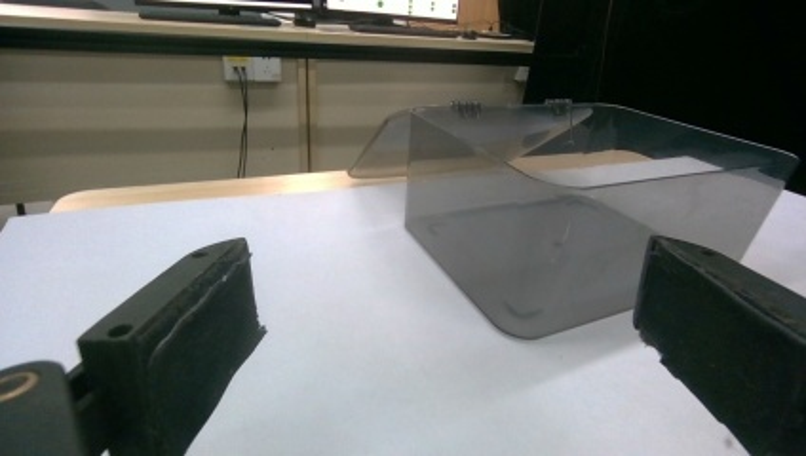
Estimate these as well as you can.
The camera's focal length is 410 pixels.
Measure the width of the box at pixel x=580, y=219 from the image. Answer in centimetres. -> 25.6 centimetres
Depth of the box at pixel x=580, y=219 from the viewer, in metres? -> 0.208 metres
